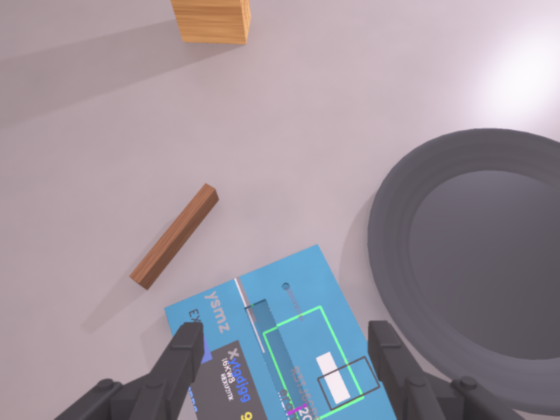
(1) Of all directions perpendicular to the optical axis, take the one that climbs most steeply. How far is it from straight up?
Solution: ~64°
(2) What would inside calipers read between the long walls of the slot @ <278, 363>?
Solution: ~1.8 cm
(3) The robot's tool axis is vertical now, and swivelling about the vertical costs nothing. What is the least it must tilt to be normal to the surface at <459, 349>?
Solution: ~22°
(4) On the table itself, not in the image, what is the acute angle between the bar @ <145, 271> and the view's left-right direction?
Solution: ~57°
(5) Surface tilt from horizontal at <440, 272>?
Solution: ~0°
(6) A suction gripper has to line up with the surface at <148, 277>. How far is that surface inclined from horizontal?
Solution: ~89°
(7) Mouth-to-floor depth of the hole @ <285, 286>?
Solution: ~0.4 cm
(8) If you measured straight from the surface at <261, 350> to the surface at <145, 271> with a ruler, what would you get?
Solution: ~10.8 cm
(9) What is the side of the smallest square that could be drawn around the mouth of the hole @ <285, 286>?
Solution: ~0.6 cm
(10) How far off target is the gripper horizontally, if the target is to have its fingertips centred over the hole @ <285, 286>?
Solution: ~6.1 cm
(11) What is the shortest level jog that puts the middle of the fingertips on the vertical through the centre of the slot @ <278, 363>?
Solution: ~0.9 cm
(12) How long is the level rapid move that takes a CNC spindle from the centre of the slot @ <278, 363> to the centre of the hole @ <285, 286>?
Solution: ~5.7 cm
